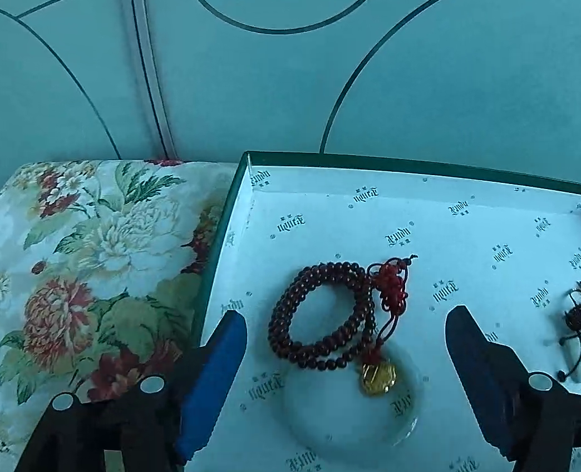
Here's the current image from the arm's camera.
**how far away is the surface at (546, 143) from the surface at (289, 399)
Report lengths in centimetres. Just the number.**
30.9

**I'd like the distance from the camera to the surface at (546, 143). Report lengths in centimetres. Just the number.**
24.7

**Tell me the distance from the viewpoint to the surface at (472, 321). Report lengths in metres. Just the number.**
0.095

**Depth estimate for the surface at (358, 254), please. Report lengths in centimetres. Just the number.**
21.3

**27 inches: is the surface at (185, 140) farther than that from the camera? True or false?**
false

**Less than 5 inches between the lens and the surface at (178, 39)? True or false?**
false

